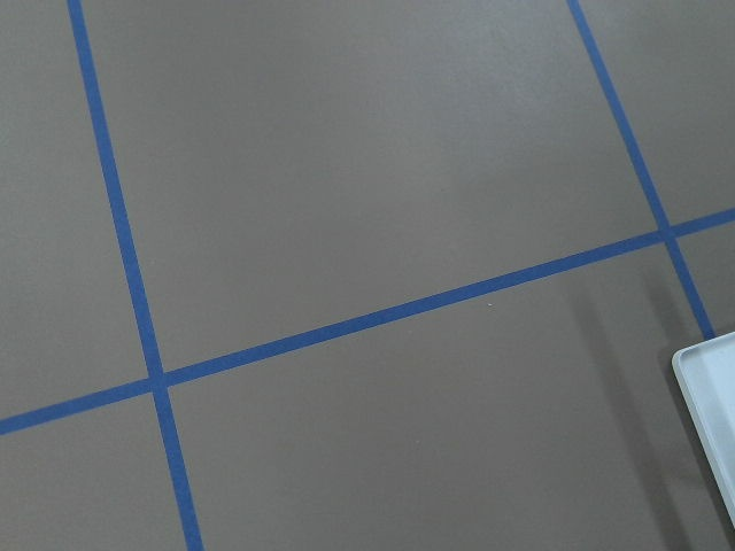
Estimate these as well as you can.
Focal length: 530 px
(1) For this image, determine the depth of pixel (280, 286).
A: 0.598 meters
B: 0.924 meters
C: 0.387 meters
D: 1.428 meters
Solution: C
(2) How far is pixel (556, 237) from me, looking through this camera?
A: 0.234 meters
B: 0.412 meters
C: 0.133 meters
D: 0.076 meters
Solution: B
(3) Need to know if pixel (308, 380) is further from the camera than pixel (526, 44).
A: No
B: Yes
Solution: A
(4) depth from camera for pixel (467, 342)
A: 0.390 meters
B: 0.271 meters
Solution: A
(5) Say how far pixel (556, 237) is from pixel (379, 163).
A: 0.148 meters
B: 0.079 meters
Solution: A
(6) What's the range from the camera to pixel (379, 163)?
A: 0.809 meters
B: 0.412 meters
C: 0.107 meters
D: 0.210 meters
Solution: B
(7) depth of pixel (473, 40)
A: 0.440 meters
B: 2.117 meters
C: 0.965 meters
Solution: A
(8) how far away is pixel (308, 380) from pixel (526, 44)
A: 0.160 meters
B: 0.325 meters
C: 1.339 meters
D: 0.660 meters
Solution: B
